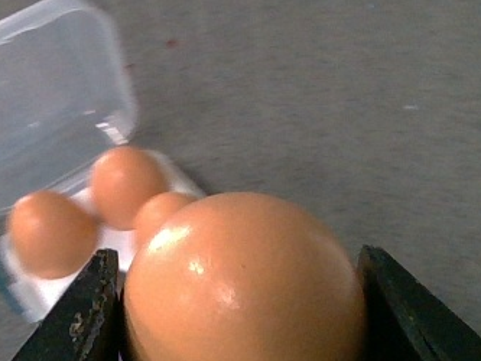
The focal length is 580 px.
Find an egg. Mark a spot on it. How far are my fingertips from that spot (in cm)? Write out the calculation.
Where the fingertips would meet: at (224, 269), depth: about 10.0 cm
Egg: at (243, 341), depth: about 7.9 cm
Forward = object depth - fingertip depth = 7.9 - 10.0 = -2.1 cm
Right of the fingertips: about 0.1 cm
Down from the fingertips: about 0.5 cm
Straight-line distance = sqrt(forward^2 + right^2 + down^2) = sqrt((-2.1)^2 + 0.1^2 + 0.5^2) = 2.2 cm
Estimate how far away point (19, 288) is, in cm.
27.7
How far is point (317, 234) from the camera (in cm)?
8.9
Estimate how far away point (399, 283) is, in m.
0.086
